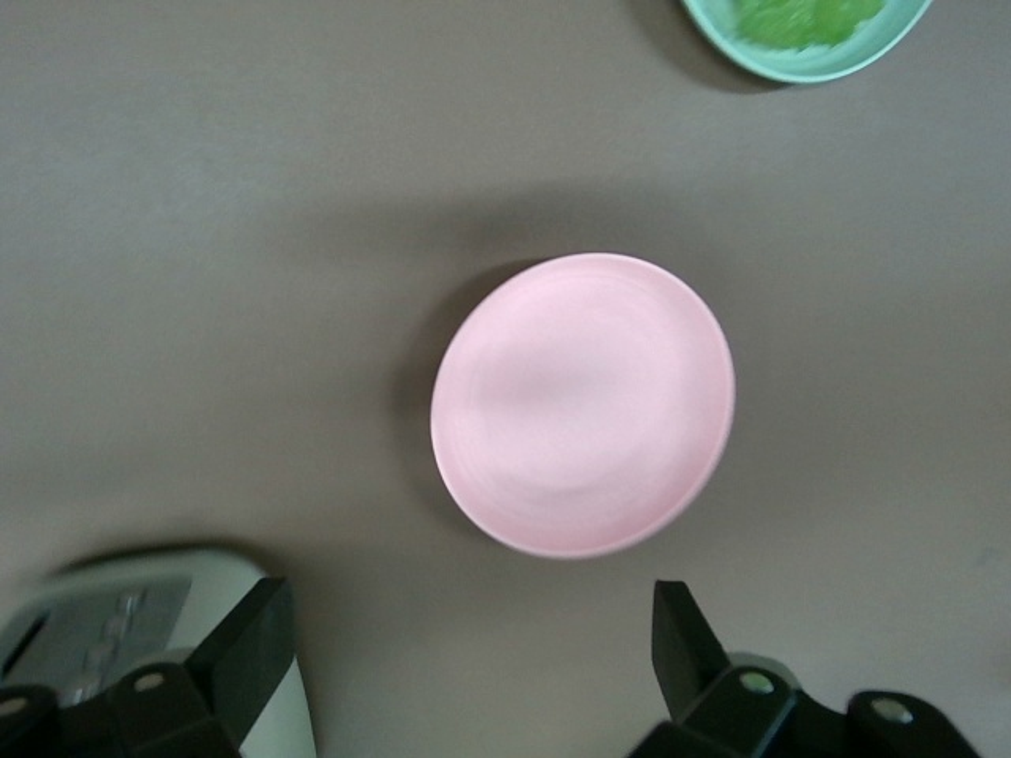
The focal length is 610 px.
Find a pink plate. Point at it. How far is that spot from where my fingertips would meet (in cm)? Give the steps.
Where the fingertips would meet: at (472, 617), depth ≈ 16.4 cm
Pink plate: at (585, 405), depth ≈ 41.1 cm
Ahead = object depth - fingertip depth = 41.1 - 16.4 = 24.7 cm
Right of the fingertips ≈ 6.0 cm
Down from the fingertips ≈ -4.9 cm
Straight-line distance = sqrt(ahead^2 + right^2 + down^2) = sqrt(24.7^2 + 6.0^2 + (-4.9)^2) = 25.9 cm
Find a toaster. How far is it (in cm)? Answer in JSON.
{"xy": [93, 608], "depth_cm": 31.8}
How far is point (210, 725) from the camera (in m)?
0.086
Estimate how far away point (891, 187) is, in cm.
42.7
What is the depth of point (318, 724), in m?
0.435
